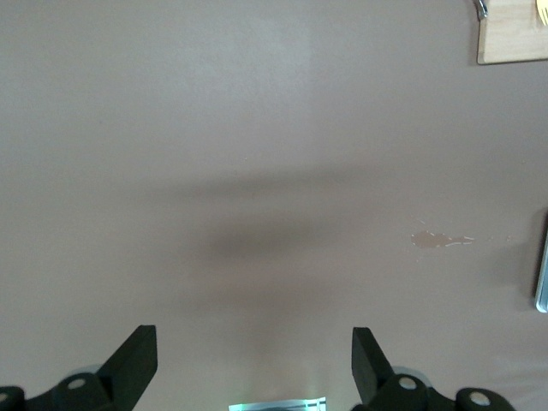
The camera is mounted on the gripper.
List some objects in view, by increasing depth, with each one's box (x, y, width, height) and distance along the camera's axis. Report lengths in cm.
light wooden board: [478, 0, 70, 64], 48.5 cm
liquid spill: [412, 230, 62, 18], 57.5 cm

